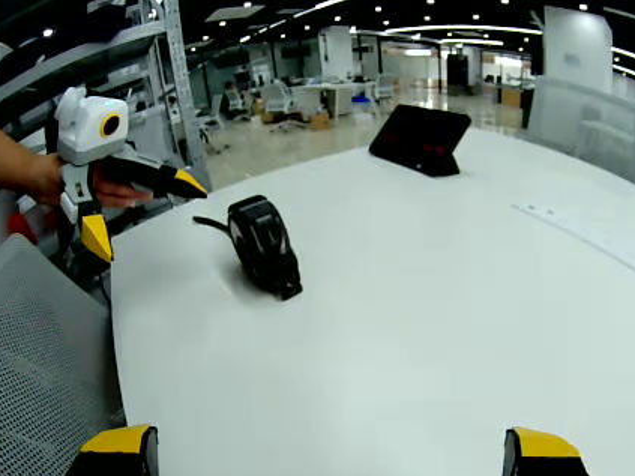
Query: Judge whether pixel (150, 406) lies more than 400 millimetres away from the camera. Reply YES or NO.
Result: NO
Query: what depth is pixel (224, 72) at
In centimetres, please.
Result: Roughly 523.1 centimetres.
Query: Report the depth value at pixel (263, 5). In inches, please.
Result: Around 165.0 inches.
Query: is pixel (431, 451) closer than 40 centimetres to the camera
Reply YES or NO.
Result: YES
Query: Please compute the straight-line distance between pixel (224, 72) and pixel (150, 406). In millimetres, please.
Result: They're about 6203 millimetres apart.
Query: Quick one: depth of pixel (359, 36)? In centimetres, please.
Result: Estimated at 520.7 centimetres.
